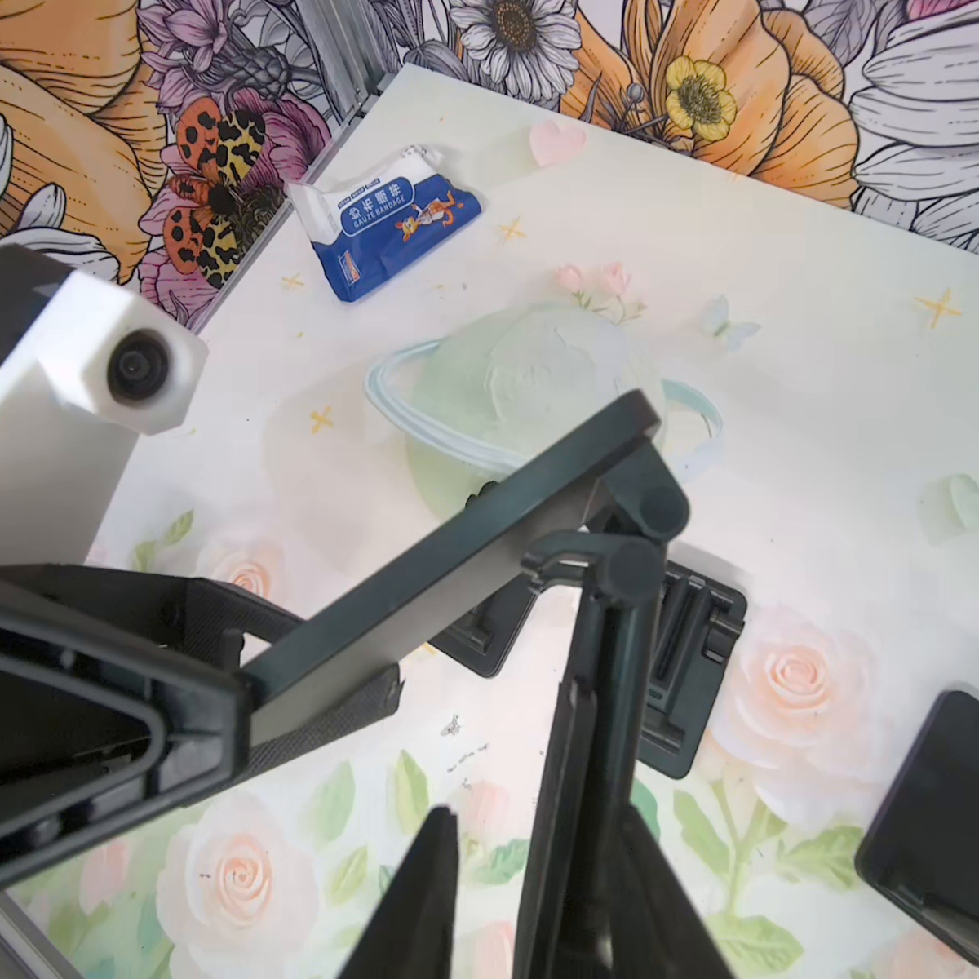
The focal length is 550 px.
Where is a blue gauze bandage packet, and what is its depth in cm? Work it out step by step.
Location: (373, 226)
Endpoints: (313, 247), (450, 182)
Span in the image = √((450 - 313)² + (247 - 182)²) = 152 px
True span ≈ 12.3 cm
Depth = focal length × true span / span in the image = 550 × 12.3 / 152 = 44.5 cm
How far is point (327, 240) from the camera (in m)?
0.438
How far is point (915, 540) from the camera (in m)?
0.349
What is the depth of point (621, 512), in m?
0.107
